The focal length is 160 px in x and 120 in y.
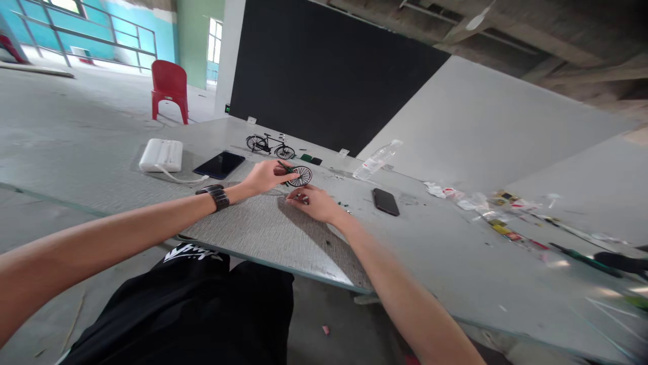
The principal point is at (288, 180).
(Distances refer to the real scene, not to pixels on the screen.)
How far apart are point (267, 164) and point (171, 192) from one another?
19.9 cm

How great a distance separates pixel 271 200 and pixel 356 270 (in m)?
0.239

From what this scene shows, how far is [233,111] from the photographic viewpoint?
87.1 cm

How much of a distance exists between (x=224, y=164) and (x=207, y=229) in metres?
0.244

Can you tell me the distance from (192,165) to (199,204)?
0.207 meters

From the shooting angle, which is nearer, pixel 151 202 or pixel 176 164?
pixel 151 202

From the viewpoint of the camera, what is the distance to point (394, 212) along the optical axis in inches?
19.42

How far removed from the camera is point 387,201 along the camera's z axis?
53.4 centimetres

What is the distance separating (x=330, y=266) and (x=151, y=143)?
530 mm

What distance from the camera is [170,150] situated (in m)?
0.375

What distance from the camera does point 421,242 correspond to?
416mm

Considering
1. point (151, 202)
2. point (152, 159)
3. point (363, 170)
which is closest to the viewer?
point (151, 202)

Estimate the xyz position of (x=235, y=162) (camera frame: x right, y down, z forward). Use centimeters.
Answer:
(-15.6, -6.9, 46.3)

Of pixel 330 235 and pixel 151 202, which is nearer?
pixel 151 202

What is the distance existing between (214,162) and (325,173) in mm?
383

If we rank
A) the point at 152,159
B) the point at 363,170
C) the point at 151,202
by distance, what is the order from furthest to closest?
1. the point at 363,170
2. the point at 152,159
3. the point at 151,202

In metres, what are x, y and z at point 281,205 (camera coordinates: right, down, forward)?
(-0.017, 0.080, 0.368)

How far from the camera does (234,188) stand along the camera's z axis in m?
0.284

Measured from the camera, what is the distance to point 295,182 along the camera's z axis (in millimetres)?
369

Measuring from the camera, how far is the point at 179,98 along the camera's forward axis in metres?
2.009

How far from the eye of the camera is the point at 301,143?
2.658 ft

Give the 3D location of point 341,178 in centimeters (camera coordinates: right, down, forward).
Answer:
(20.0, -0.6, 60.4)

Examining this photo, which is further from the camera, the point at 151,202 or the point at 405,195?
the point at 405,195
